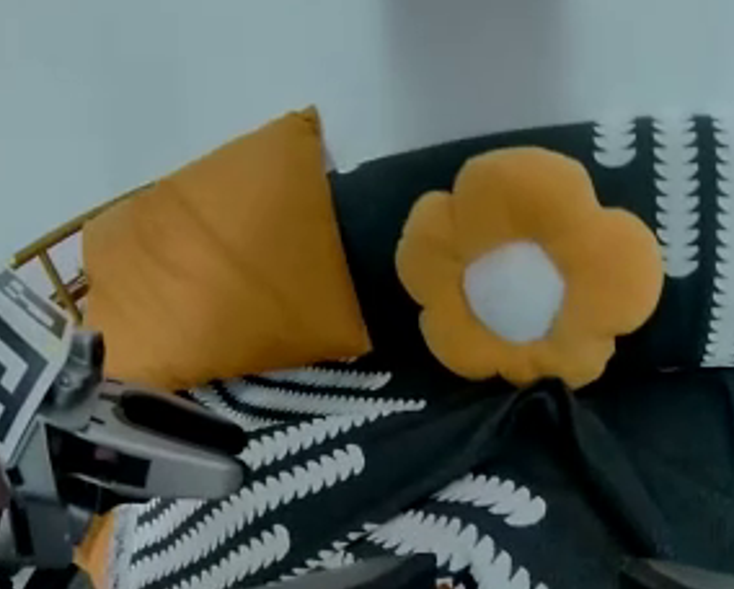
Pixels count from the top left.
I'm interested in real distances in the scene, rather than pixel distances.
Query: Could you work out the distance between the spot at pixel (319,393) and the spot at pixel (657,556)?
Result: They're about 477 millimetres apart.
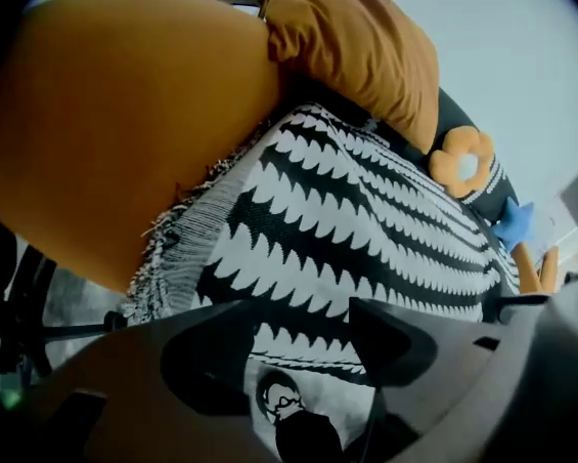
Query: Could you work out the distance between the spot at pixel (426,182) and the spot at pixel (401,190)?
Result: They're about 208 millimetres apart.
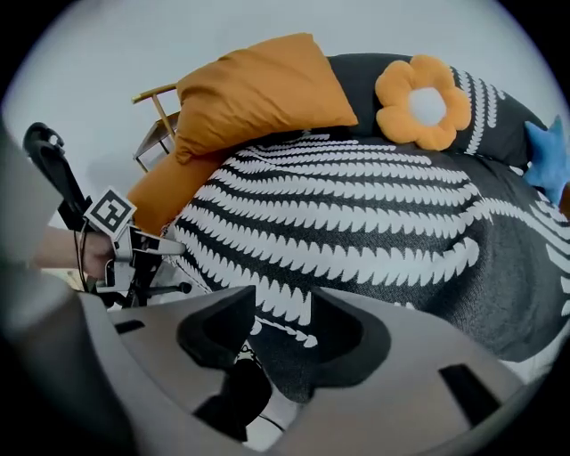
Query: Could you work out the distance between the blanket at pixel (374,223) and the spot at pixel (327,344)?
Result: They're about 149 millimetres apart.
